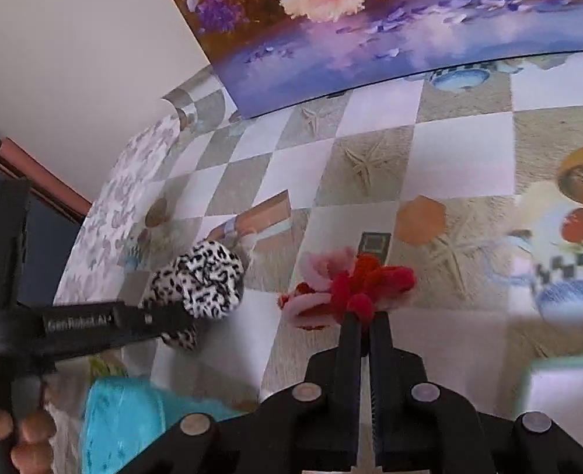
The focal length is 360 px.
the point at (374, 44) further from lens than the point at (58, 262)
(Y/N)
N

How far away from the viewer does the point at (192, 389) sit? Reply in plain English.
Approximately 24.1 centimeters.

What's the camera's distance to the point at (173, 377)? Reply in plain English.
I'd estimate 26.0 centimeters.

The point at (252, 195) — depth? Reply in plain English.
Estimated at 29.8 centimeters.

In this picture, how far from the camera is the point at (224, 209)? Reply in plain English.
I'd say 31.7 centimeters.

Please determine how far apart the point at (224, 209) and the point at (252, 195) are. Reply in plain English.
The distance is about 3.5 centimeters.

Taking depth into account, what's the distance between the point at (173, 377) and the point at (374, 44)? Reply in plain English.
Around 30.2 centimeters, point to point.

